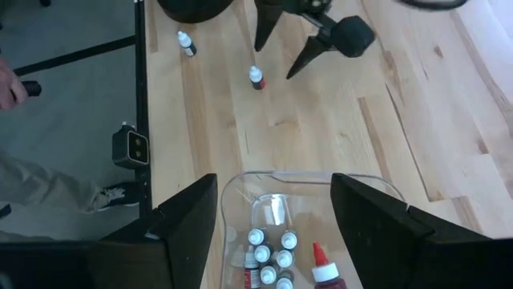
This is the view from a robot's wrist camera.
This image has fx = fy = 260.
<question>If the gripper were directly over the pointed red cap at (321,260) but should be over the white-capped bottle at (187,45), which way should it shift to correct the error, right or left?
A) right B) left</question>
<answer>B)</answer>
<question>Would it be wrong to say the gripper is to the left of the white-capped bottle at (187,45) in the wrist camera image?
A) yes B) no</question>
<answer>A)</answer>
